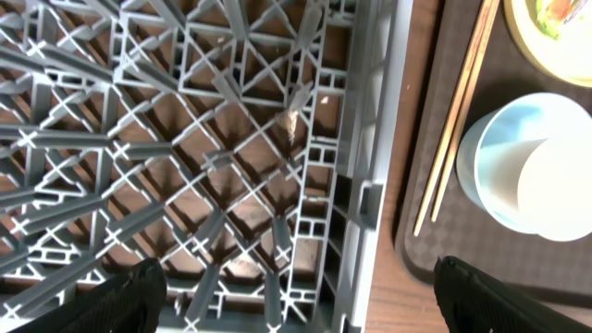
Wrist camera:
if the gripper stays where it is, does the yellow plate at 561,56 have to go left to line up with it? Reply YES or NO. -> YES.
Toward the yellow plate at 561,56, does the light blue bowl at 541,116 need to move up or down in the image? -> up
Is the grey dish rack at 42,88 found to the left or right of the yellow plate at 561,56 in this wrist-cam image? -> left
In this photo, is the light blue bowl at 541,116 on the left or the right side of the gripper? -> right
Assess: does a 200 millimetres forward motion of the gripper take the fingertips past the yellow plate at 561,56? Reply YES or NO. -> NO.
